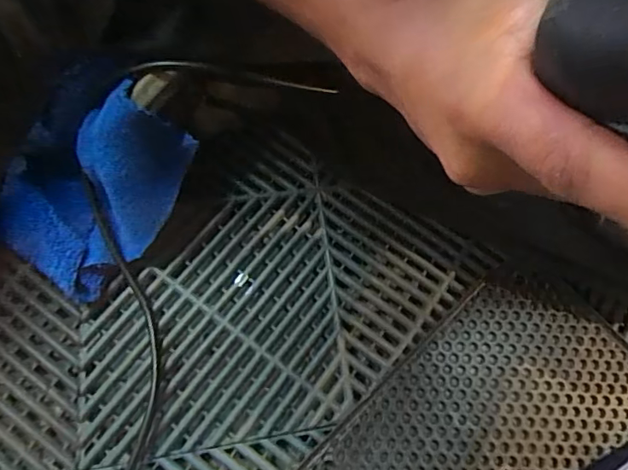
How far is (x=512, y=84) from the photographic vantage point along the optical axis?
14.5cm

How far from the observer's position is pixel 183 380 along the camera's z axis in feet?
1.326

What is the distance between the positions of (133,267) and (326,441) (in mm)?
203

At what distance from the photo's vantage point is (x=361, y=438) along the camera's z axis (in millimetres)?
381

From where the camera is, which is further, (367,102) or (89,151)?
(367,102)

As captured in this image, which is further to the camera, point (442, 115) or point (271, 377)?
point (271, 377)

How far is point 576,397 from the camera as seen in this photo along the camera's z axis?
1.258 feet

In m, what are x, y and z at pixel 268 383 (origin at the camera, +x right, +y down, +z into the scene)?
(-0.034, 0.115, 0.403)

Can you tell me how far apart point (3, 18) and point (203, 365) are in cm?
27.0

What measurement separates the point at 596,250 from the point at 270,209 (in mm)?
270

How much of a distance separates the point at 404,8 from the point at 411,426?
30.4cm

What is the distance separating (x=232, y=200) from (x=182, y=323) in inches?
4.45

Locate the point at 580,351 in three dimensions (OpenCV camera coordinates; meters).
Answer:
(0.220, 0.096, 0.397)

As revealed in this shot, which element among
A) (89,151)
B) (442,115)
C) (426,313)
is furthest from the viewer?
(426,313)

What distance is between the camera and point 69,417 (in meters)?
0.401

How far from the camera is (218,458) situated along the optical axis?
391 millimetres

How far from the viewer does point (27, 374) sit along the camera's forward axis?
0.409m

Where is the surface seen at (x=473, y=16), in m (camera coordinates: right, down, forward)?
(0.053, -0.073, 0.162)

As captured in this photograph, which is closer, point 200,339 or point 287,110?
point 200,339

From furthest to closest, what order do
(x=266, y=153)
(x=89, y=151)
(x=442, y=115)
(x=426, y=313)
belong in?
(x=266, y=153) → (x=426, y=313) → (x=89, y=151) → (x=442, y=115)

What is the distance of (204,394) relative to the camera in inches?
15.77

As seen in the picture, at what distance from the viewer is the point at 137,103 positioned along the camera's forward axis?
36.5 centimetres
